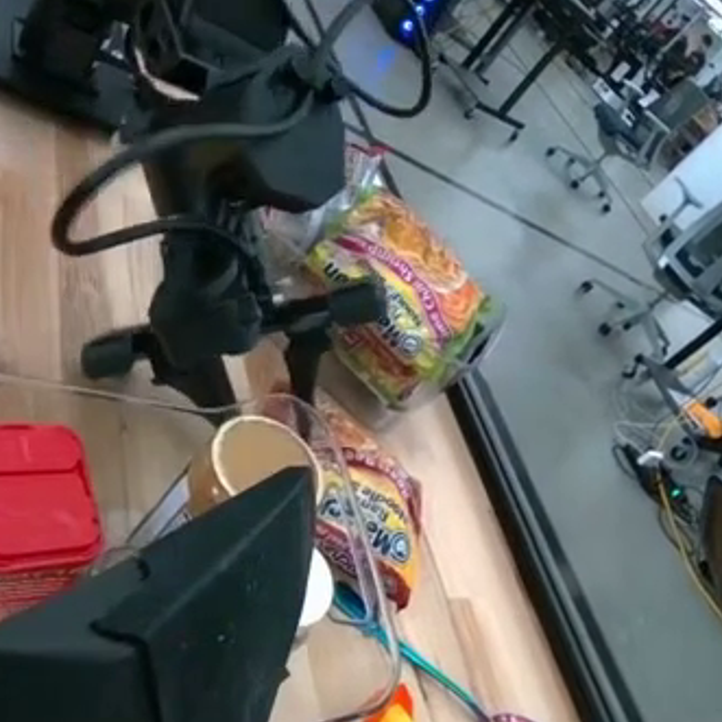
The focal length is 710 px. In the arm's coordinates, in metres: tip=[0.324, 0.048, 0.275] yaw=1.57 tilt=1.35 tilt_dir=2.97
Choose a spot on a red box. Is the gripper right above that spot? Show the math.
Red box: pixel (3, 539)
Where the gripper would land: below the picture
Offset right in the picture ≈ -0.063 m
Offset up in the picture ≈ 0.097 m
Picture right, in the arm's axes = (cos(yaw), sin(yaw)) = (cos(1.57), sin(1.57)) = (0.001, 1.000)
Picture up, in the arm's axes = (-sin(yaw), cos(yaw)) = (-1.000, 0.001)
Move = offset right × picture right + offset up × picture up = -0.063 × (0.001, 1.000) + 0.097 × (-1.000, 0.001) = (-0.097, -0.063) m
Goal = tip + move = (0.324, 0.048) + (-0.097, -0.063) = (0.227, -0.015) m
Length of the move = √((-0.097)² + (-0.063)²) = 0.116 m
Lined up (within 0.02 m)? 0.116 ≥ 0.02, so no
